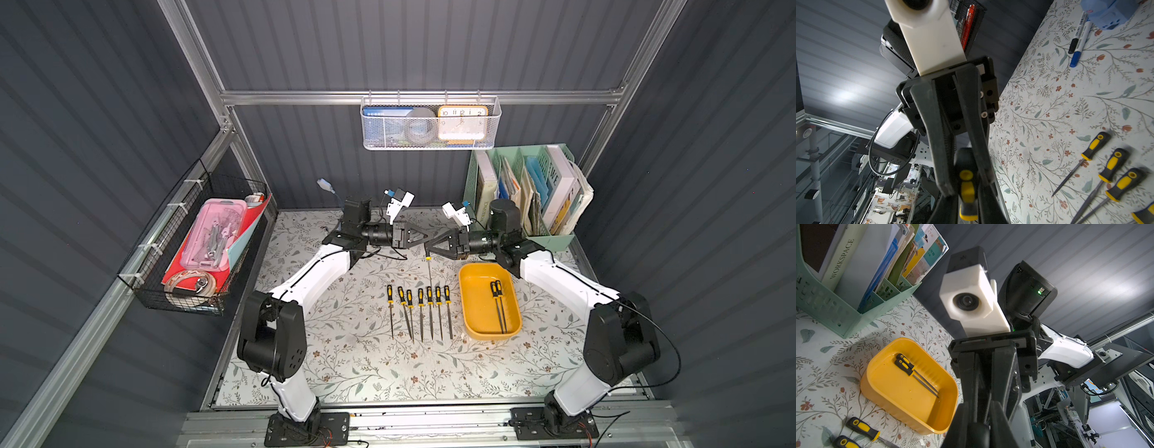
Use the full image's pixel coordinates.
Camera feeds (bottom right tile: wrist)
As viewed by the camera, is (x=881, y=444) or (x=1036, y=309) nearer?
(x=1036, y=309)

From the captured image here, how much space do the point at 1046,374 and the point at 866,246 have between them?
55.0 centimetres

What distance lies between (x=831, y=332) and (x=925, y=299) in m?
0.404

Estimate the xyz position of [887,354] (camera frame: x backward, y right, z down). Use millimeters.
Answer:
(-350, -227, 44)

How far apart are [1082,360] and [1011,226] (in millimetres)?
495

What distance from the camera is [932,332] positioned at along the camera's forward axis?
22.43 inches

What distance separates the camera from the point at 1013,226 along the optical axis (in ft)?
1.625

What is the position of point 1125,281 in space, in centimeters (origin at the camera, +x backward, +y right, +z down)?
(-53.5, 62.5, -21.1)

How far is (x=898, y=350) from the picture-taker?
1.246 ft

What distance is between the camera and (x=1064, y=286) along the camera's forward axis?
1.869ft

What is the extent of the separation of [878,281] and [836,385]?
8.52 inches

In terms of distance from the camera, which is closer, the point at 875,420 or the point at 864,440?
the point at 864,440

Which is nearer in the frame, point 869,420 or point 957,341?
point 957,341

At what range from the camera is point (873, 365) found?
12.28 inches

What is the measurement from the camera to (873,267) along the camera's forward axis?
26.1cm

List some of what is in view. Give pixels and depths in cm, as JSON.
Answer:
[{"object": "yellow storage box", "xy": [903, 392], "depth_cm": 34.8}]

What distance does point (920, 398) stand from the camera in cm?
38.0

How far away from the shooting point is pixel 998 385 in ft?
0.358
